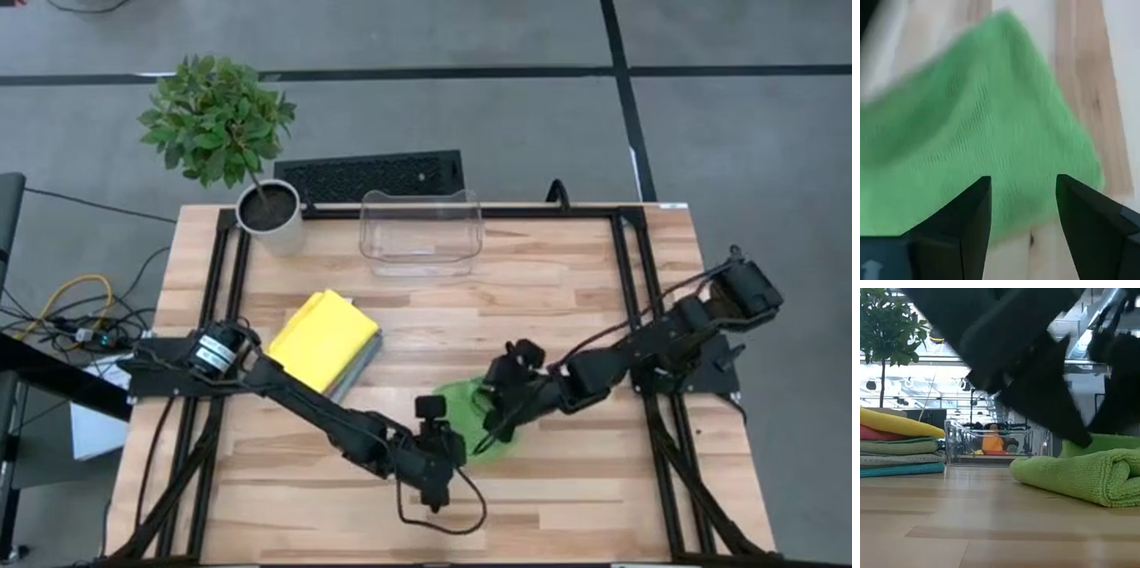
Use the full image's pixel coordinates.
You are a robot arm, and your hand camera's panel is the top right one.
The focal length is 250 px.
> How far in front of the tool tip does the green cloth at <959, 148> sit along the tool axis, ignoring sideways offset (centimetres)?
6.2
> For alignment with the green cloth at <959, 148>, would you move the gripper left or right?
left
